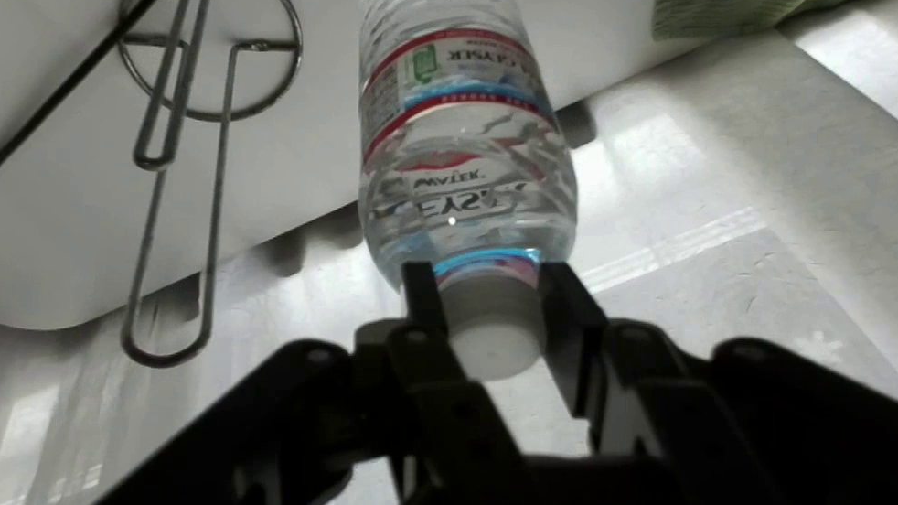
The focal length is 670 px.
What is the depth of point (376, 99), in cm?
20.7
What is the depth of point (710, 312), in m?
0.393
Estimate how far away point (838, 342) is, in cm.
34.5
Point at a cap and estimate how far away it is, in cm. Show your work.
Pixel: (491, 300)
Edges: (486, 276), (505, 377)
Size in the image = √((505 − 486)² + (377 − 276)²) = 103 px
Actual size ≈ 2.5 cm
Distance = focal length × actual size / size in the image = 670 × 2.5 / 103 = 16.3 cm
